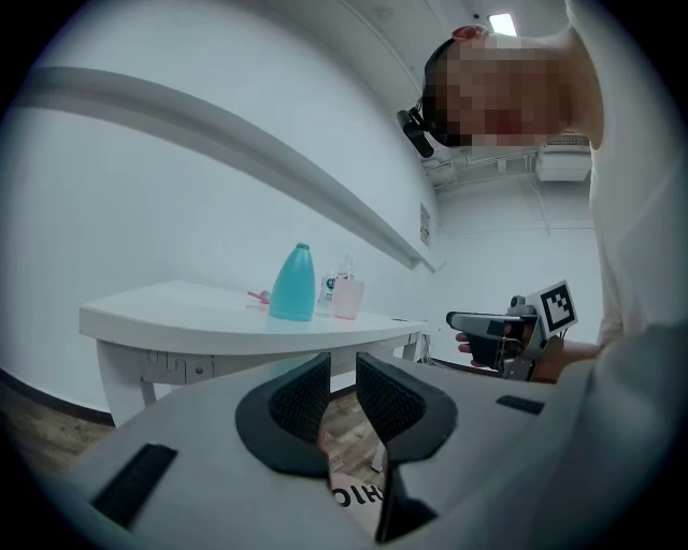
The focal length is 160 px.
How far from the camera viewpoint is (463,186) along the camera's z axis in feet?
7.424

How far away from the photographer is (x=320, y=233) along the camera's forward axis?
1002 mm

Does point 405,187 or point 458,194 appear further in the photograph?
point 458,194

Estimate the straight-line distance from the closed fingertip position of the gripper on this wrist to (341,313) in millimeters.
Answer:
291

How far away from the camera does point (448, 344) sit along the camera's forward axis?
6.728 feet

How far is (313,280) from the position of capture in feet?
0.977

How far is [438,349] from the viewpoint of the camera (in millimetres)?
2128

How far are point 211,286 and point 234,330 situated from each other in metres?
0.634

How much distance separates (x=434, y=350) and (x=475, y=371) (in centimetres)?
66.8

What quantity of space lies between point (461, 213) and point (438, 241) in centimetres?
64.5

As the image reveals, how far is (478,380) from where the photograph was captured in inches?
2.25

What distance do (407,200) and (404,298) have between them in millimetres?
1122

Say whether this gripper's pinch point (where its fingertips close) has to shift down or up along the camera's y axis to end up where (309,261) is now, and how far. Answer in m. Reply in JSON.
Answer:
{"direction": "up", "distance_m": 0.080}

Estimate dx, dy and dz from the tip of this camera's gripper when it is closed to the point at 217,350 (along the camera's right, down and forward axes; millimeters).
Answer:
(-131, 19, 14)

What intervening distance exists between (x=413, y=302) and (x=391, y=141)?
1.950 meters

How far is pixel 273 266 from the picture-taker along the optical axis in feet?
2.588

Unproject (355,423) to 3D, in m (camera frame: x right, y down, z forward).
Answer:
(0.064, 0.982, 0.853)

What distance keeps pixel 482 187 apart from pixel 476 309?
2.057 metres

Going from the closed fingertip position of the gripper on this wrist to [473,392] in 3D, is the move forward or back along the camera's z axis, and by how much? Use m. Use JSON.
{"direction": "back", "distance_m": 0.060}

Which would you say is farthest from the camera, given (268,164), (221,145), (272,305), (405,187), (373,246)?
(405,187)

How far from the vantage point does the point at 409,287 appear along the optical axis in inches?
76.73

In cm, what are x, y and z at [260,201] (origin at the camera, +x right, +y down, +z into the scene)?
(-43.1, -37.8, 72.8)

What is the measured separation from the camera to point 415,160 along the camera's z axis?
191.0 centimetres

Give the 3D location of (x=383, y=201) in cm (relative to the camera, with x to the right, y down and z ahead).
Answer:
(31.0, -61.5, 125.2)

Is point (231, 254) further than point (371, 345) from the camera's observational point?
Yes

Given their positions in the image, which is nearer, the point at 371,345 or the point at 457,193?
the point at 371,345

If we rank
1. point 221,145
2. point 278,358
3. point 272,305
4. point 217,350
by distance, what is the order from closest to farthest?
1. point 217,350
2. point 278,358
3. point 272,305
4. point 221,145
